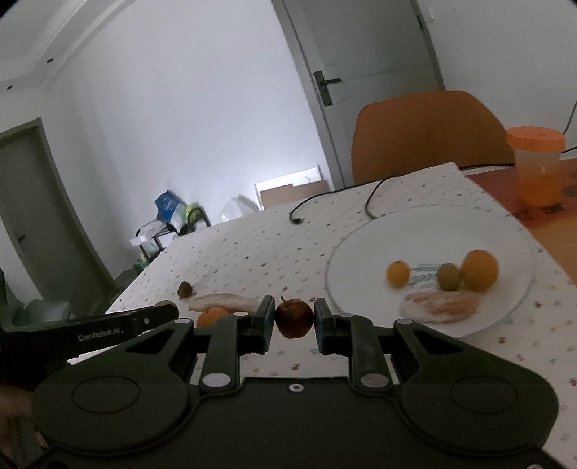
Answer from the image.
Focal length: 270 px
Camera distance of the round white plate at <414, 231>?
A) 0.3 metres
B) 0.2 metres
A
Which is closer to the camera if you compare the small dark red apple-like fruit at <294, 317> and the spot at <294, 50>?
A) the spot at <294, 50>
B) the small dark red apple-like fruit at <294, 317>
B
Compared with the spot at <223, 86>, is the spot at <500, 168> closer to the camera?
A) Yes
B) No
A
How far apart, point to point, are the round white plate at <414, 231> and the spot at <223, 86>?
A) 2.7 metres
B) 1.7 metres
B
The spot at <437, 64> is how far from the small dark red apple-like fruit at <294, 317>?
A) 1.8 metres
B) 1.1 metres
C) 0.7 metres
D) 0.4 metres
A
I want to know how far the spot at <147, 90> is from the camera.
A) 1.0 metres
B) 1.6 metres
B
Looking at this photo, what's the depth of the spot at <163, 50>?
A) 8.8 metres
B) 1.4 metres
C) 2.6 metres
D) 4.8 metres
B
